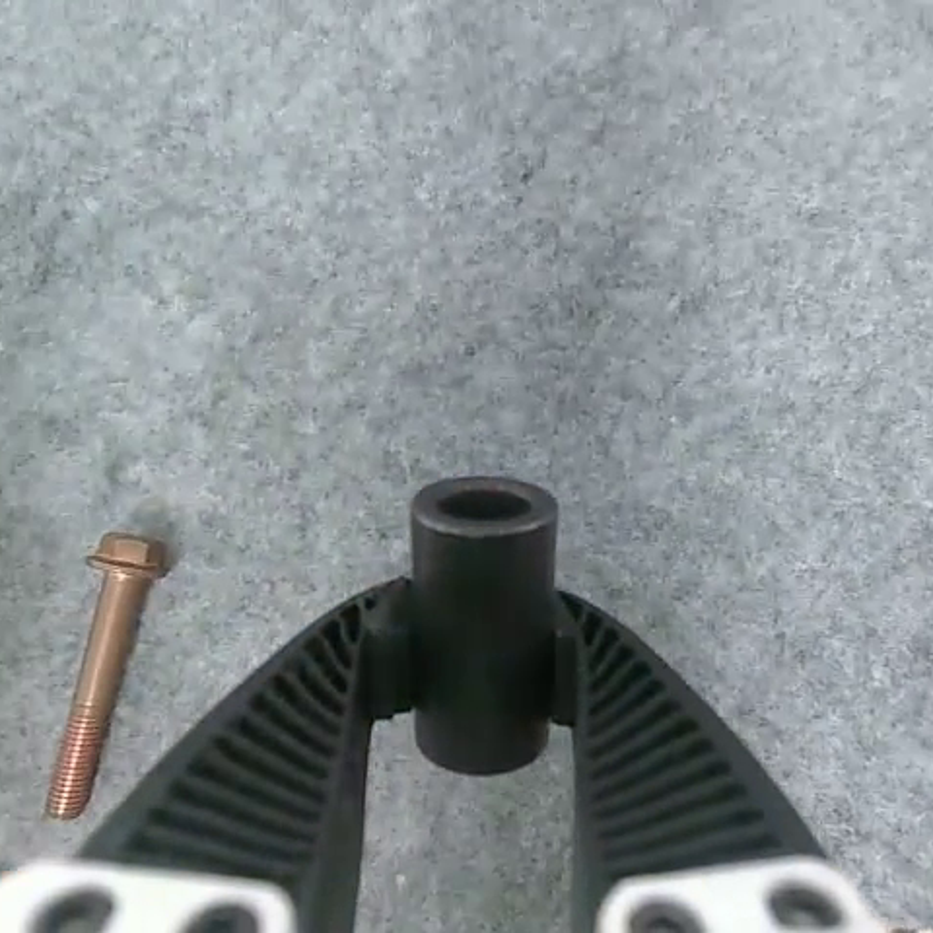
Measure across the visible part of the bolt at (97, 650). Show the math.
Actual span ~ 7.3 cm
Opposite edges: (46, 802), (136, 537)
Apparent span = sqrt((136 - 46)**2 + (802 - 537)**2) = 280 px
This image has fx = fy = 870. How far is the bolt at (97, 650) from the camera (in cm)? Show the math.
Depth = focal length * actual span / apparent span = 870 * 7.3 / 280 = 22.7 cm
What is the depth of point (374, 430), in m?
0.25
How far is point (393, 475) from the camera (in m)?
0.24
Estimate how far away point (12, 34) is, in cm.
29.3
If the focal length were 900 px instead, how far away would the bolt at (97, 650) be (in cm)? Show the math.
Depth = focal length * actual span / apparent span = 900 * 7.3 / 280 = 23.5 cm
